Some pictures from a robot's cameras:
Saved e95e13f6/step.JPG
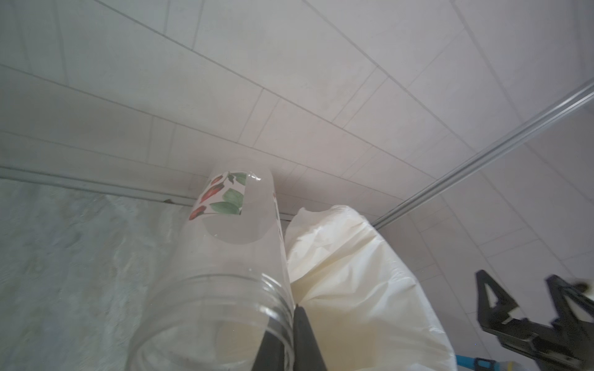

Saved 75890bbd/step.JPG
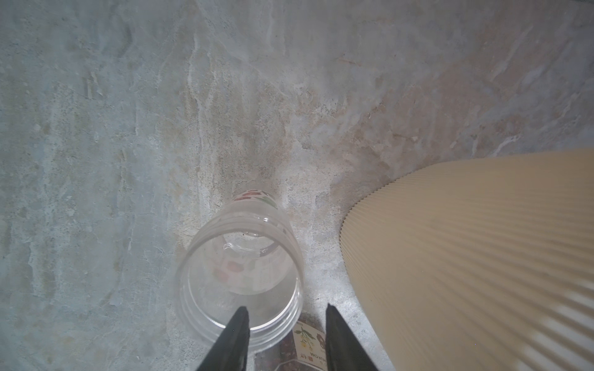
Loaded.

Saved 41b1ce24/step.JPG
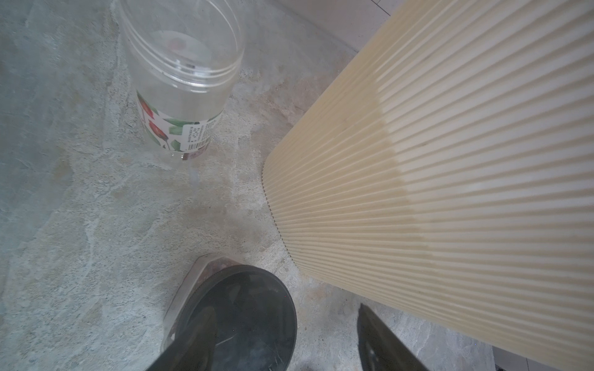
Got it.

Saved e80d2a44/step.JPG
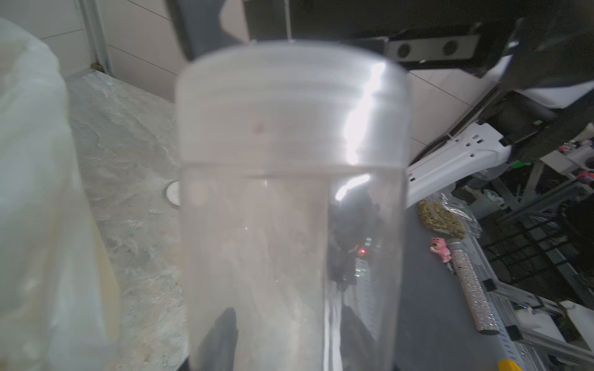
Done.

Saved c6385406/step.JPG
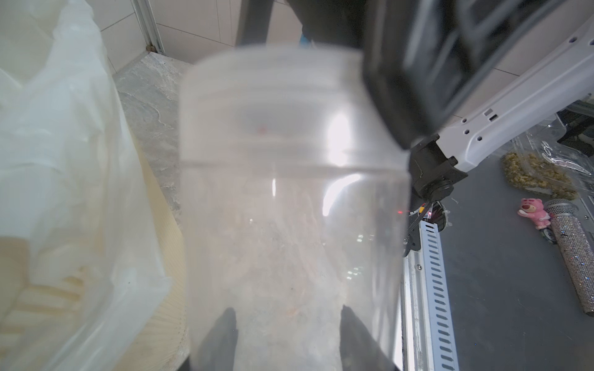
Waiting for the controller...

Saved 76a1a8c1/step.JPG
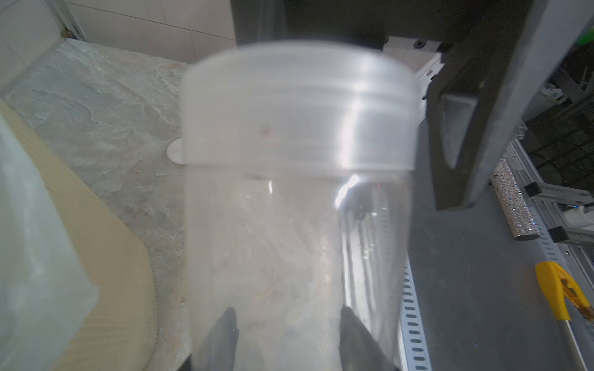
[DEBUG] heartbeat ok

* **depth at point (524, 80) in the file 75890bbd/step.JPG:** 0.262 meters.
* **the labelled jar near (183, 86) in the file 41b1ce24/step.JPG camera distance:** 0.117 meters.
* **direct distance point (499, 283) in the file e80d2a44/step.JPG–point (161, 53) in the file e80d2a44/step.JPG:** 1.156 meters.
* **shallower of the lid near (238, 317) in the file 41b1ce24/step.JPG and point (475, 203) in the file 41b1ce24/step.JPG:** Point (475, 203) in the file 41b1ce24/step.JPG.
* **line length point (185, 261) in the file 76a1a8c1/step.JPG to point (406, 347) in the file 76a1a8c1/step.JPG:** 0.373 meters.
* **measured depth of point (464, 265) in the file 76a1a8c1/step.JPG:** 0.416 meters.
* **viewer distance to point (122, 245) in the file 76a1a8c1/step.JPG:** 0.226 meters.
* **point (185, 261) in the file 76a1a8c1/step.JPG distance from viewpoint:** 0.332 meters.
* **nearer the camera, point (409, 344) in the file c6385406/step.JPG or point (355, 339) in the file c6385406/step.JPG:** Point (355, 339) in the file c6385406/step.JPG.
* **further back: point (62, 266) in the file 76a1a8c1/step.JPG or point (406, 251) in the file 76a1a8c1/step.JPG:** Point (406, 251) in the file 76a1a8c1/step.JPG.
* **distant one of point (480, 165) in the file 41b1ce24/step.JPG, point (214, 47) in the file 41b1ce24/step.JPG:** Point (214, 47) in the file 41b1ce24/step.JPG.
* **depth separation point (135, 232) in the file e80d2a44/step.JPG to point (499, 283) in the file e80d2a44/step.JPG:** 0.255 meters.
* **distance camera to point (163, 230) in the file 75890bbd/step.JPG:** 0.245 meters.
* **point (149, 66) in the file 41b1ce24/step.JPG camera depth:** 0.109 meters.
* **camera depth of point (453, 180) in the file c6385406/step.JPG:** 0.344 meters.
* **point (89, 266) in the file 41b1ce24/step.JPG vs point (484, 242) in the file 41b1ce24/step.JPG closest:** Point (484, 242) in the file 41b1ce24/step.JPG.
